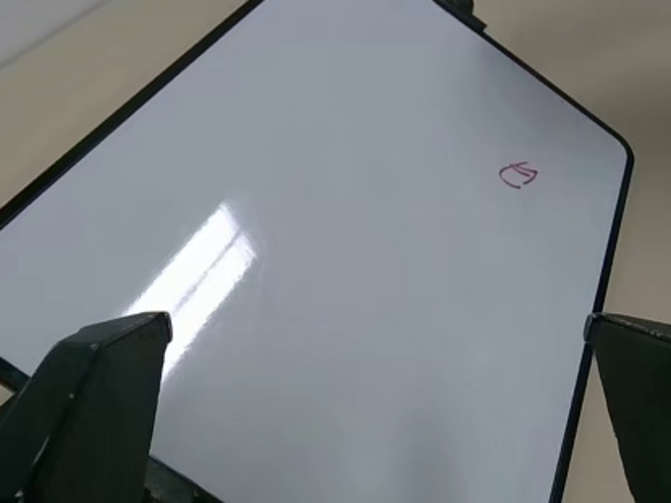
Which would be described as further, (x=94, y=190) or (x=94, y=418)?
(x=94, y=190)

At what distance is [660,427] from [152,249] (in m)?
0.141

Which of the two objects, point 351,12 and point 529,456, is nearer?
point 529,456

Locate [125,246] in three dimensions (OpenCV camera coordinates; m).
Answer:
(-0.059, -0.001, 0.179)

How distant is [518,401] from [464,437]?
0.093 ft

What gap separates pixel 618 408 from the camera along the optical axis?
94 mm

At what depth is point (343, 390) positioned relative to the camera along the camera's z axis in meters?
0.189

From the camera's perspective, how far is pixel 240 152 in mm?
218

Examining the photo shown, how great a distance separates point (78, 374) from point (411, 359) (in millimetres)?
148

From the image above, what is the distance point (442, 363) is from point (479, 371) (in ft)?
0.049

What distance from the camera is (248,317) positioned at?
186 mm

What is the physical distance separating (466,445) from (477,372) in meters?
0.028

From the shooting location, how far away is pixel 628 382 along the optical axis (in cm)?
9.1

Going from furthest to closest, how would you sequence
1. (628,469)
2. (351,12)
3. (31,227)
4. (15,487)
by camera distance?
1. (351,12)
2. (31,227)
3. (628,469)
4. (15,487)

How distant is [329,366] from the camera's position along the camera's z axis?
191 millimetres

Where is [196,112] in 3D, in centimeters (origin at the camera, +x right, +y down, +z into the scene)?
(-4.7, -4.7, 21.7)

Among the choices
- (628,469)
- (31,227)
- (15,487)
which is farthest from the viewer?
(31,227)

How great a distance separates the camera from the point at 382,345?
20.5cm

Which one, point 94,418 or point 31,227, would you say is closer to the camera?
point 94,418

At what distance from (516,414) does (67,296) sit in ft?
0.478

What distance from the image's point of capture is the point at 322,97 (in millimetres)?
251

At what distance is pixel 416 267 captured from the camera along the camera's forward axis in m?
0.229

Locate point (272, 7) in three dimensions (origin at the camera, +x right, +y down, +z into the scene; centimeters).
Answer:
(-2.6, -9.9, 26.2)
